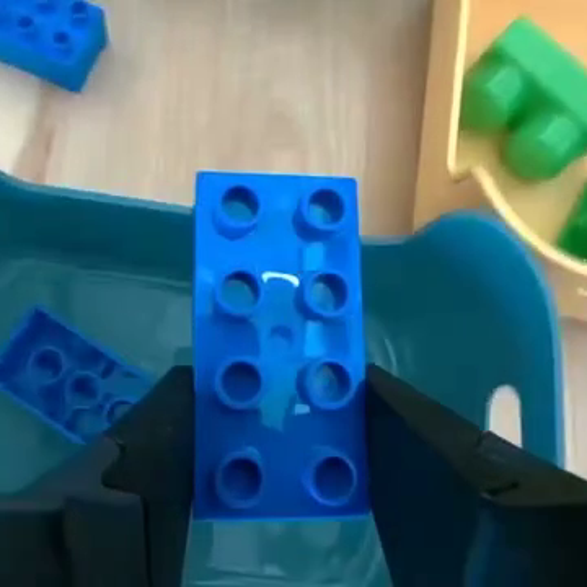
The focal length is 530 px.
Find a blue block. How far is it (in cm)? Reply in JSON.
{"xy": [276, 326], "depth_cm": 9.3}
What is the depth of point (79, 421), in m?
0.178
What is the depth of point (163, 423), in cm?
7.7
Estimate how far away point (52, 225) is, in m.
0.183
